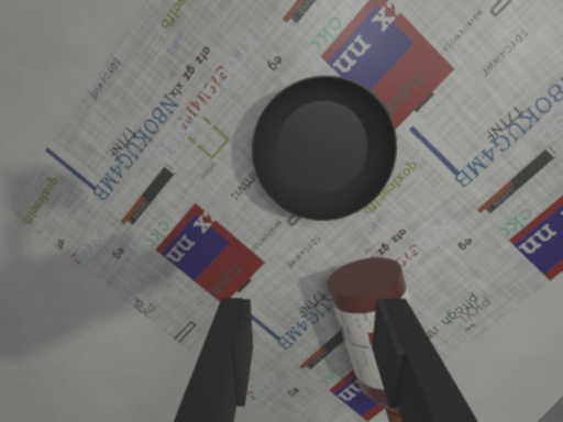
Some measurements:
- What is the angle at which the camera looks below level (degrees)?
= 74
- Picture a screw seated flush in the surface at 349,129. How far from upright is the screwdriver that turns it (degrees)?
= 0
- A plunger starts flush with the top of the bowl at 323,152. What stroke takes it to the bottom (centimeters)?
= 2.6
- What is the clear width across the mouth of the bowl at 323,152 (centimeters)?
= 10.2
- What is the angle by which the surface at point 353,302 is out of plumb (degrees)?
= 64
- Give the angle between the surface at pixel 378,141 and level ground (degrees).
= 46
